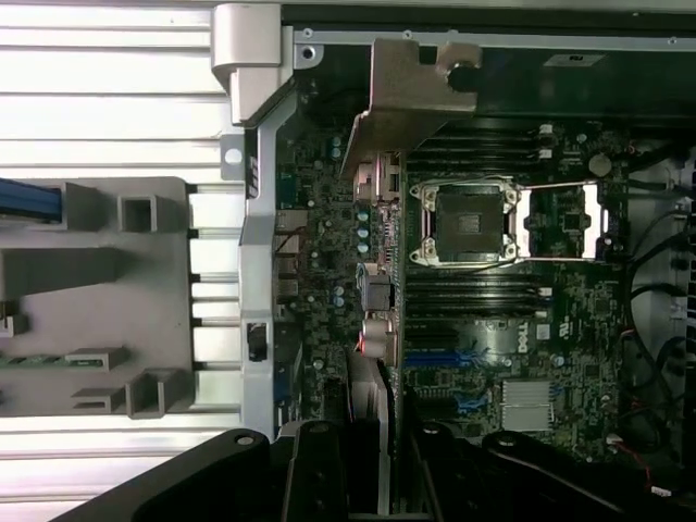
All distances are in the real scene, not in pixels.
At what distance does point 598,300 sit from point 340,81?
0.288m

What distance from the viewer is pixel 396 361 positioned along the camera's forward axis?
0.429 feet

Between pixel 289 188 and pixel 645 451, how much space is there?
1.265ft

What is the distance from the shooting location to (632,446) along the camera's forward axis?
0.376m

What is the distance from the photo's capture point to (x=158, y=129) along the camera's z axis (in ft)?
1.231

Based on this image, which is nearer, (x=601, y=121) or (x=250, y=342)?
(x=250, y=342)

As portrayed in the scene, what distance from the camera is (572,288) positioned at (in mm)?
374

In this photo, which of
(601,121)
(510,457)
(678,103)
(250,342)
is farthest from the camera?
(601,121)

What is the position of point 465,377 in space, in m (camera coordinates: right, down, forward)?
(0.104, 0.098, 0.374)

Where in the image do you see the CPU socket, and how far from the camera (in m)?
(473, 224), 0.367 m

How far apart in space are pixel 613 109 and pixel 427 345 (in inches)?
9.77

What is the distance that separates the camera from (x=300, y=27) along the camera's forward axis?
0.692 ft

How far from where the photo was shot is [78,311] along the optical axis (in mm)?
374

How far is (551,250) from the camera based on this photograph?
0.371 m

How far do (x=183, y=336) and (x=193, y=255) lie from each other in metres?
0.073

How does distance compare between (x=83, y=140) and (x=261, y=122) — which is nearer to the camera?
(x=261, y=122)

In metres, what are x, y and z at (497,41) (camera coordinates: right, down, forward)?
(0.076, -0.114, 0.215)

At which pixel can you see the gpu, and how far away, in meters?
[413,98], 0.096 meters

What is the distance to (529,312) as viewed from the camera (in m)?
0.365
